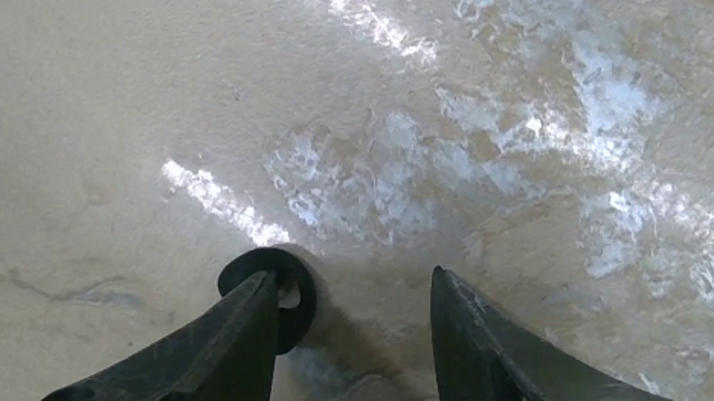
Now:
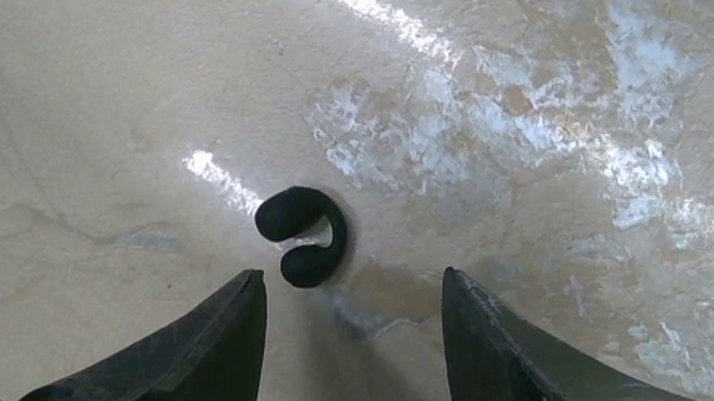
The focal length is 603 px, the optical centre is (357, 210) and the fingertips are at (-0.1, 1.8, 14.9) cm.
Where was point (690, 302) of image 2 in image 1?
[668, 352]
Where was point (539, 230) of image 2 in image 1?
[511, 281]
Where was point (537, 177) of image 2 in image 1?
[508, 225]
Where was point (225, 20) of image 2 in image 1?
[176, 64]
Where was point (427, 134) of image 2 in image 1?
[393, 182]
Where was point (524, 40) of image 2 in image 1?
[488, 82]
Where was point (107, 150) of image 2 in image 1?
[59, 202]
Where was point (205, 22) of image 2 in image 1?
[156, 66]
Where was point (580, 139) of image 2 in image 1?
[550, 185]
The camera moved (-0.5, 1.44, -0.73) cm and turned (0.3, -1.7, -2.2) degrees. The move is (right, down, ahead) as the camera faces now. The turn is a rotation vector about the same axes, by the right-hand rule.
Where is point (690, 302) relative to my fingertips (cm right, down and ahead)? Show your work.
In image 1: (668, 352)
Lens distortion: small
Corrected for the turn = (668, 352) rotated by (-0.3, 1.7, 2.2) degrees = (686, 370)
Shift in y = 370 − 302 = 68 px
Pixels from centre = 370 − 210 = 160 px
Depth = (focal length × move down − pixels from centre × move ahead) / shift = (603 × 1.44 − 160 × (-0.73)) / 68 = (868.32 − (-116.8)) / 68 = 985.12 / 68 = 14.5 cm
Right of the camera = (x − centre x) × depth / focal length = (690 − 357) × 14.5 / 603 = 8.0 cm
Down from the camera = (y − centre y) × depth / focal length = (302 − 210) × 14.5 / 603 = 2.2 cm
From the fingertips = (right, down, depth) − fingertips = (8.0, 2.2, 14.5) − (-0.1, 1.8, 14.9) = (8.1, 0.4, -0.4) cm
Is that point where the fingertips would close? no
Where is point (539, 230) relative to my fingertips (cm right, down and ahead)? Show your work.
In image 1: (511, 281)
Lens distortion: small
Corrected for the turn = (511, 281) rotated by (-0.3, 1.7, 2.2) degrees = (527, 291)
Shift in y = 291 − 230 = 61 px
Pixels from centre = 291 − 210 = 81 px
Depth = (focal length × move down − pixels from centre × move ahead) / shift = (603 × 1.44 − 81 × (-0.73)) / 61 = (868.32 − (-59.13)) / 61 = 927.45 / 61 = 15.2 cm
Right of the camera = (x − centre x) × depth / focal length = (539 − 357) × 15.2 / 603 = 4.6 cm
Down from the camera = (y − centre y) × depth / focal length = (230 − 210) × 15.2 / 603 = 0.5 cm
From the fingertips = (right, down, depth) − fingertips = (4.6, 0.5, 15.2) − (-0.1, 1.8, 14.9) = (4.7, -1.3, 0.3) cm
Is that point where the fingertips would close? maybe
